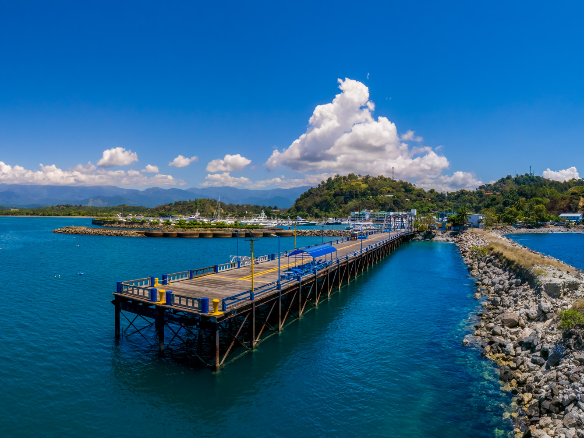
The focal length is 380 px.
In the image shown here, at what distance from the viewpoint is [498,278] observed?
43.3 metres

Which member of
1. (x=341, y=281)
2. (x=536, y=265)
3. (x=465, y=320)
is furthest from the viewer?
(x=341, y=281)

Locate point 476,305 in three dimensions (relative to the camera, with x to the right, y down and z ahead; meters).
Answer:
(18.36, 8.68, 37.27)

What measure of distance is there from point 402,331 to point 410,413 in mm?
11921

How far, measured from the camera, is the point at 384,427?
16806 mm

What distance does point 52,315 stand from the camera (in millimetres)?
32364

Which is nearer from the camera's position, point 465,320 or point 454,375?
point 454,375

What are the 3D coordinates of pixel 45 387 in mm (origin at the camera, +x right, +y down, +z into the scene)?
(-12970, 8952, 20144)

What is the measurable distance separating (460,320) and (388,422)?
18004 millimetres

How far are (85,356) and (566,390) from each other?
2636 cm

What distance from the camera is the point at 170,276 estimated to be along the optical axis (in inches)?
1230

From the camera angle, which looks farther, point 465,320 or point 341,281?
point 341,281

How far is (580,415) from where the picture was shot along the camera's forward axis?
49.5ft

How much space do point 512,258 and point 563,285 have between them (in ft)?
60.4

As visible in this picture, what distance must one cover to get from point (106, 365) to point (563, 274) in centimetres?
3739

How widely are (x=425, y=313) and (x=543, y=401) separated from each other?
695 inches

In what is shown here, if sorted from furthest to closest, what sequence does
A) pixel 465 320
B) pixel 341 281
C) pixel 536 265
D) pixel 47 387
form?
pixel 341 281, pixel 536 265, pixel 465 320, pixel 47 387

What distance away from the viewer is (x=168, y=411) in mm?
18038

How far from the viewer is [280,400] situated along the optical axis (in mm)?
19089

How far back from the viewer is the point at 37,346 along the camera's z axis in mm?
25683

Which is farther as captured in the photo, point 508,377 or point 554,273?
point 554,273

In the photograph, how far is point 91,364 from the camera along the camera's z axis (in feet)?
75.1

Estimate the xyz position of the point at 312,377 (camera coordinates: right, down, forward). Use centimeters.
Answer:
(119, 917, 2169)
